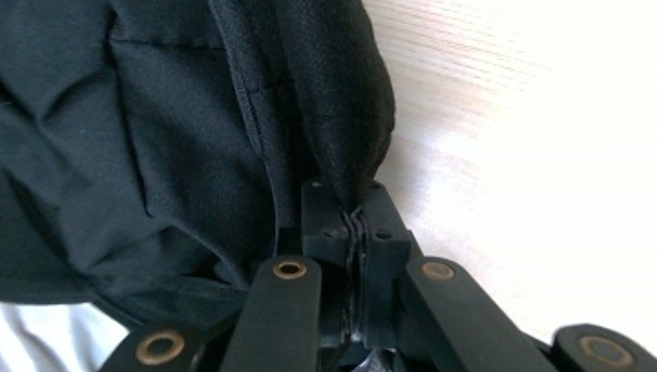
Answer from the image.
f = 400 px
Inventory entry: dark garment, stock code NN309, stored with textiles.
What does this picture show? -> It shows a black gripper holding a fold of dark fabric over a pale, wood-grained surface.
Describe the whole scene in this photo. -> A black gripper is pinching a fold of dark fabric between its jaws. The rest of the fabric lies bunched up on the left, and a pale surface with a wood grain fills the right side. A bit of something white shows in the bottom left corner.
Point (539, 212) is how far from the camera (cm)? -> 16.7 cm
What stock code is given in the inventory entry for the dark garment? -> NN309
